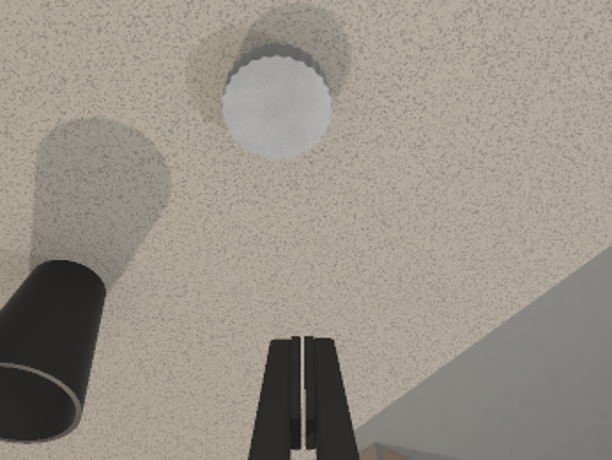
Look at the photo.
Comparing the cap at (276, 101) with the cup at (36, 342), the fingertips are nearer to the cap.
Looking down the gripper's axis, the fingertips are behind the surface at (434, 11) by 17.9 cm.
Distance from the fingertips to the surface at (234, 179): 18.7 cm.
